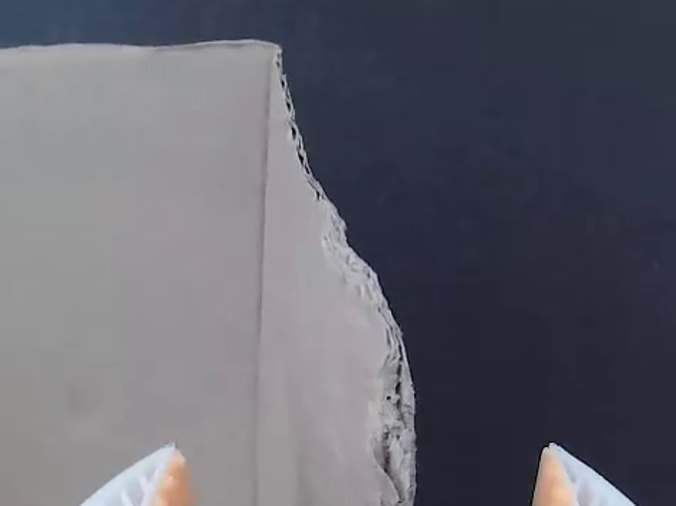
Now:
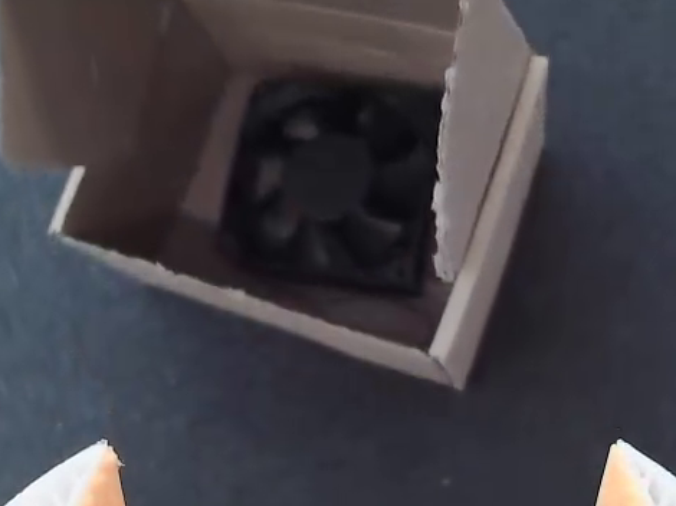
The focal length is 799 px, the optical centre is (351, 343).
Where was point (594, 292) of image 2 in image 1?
out of view
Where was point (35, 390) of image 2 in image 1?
out of view
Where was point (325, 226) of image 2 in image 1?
out of view
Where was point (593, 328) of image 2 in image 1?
out of view
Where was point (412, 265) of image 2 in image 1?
out of view
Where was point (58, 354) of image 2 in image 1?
out of view
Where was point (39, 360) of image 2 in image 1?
out of view
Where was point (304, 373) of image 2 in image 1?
out of view
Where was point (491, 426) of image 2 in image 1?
out of view
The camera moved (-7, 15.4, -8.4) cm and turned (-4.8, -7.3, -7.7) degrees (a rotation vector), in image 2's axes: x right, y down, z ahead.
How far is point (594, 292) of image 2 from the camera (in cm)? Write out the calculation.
Match in image 1: out of view, so can't triangulate
Depth by eye ≈ 34.8 cm
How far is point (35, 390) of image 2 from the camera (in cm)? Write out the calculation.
Match in image 1: out of view, so can't triangulate
Depth by eye ≈ 40.1 cm
